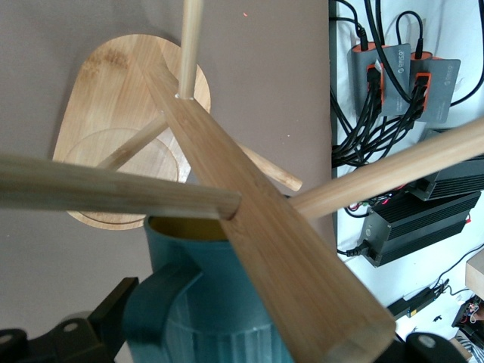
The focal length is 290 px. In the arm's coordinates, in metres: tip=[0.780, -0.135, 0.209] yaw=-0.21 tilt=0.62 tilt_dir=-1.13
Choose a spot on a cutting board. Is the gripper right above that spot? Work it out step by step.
Cutting board: pixel (111, 105)
Going straight down, the gripper lands at: (160, 151)
Error right in the picture: about -0.037 m
Error up in the picture: about 0.058 m
Picture right, in the arm's axes = (cos(yaw), sin(yaw)) = (cos(-0.21), sin(-0.21)) = (0.978, -0.208)
Picture up, in the arm's axes = (-sin(yaw), cos(yaw)) = (0.208, 0.978)
Move = error right * picture right + error up * picture up = -0.037 * (0.978, -0.208) + 0.058 * (0.208, 0.978) = (-0.024, 0.064) m
New position = tip + move = (0.780, -0.135) + (-0.024, 0.064) = (0.756, -0.071) m
Length of the move = sqrt((-0.024)^2 + 0.064^2) = 0.068 m
Lined up (within 0.02 m)? 0.068 >= 0.02, so no
